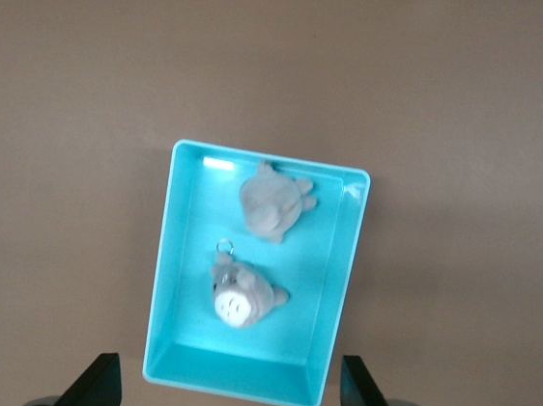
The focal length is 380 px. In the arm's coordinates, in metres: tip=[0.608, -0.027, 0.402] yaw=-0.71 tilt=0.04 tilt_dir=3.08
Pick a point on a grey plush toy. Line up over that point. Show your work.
Grey plush toy: pixel (243, 296)
Spot straight below the gripper: (257, 245)
Error right in the picture: about -0.017 m
Error up in the picture: about -0.058 m
Picture right, in the arm's axes = (cos(yaw), sin(yaw)) = (cos(-0.71), sin(-0.71)) = (0.758, -0.652)
Picture up, in the arm's axes = (-sin(yaw), cos(yaw)) = (0.652, 0.758)
Move = error right * picture right + error up * picture up = -0.017 * (0.758, -0.652) + (-0.058) * (0.652, 0.758) = (-0.051, -0.033) m
New position = tip + move = (0.608, -0.027) + (-0.051, -0.033) = (0.557, -0.060) m
Length of the move = sqrt((-0.051)^2 + (-0.033)^2) = 0.061 m
Lined up before moving (within 0.02 m)? 0.061 >= 0.02, so no
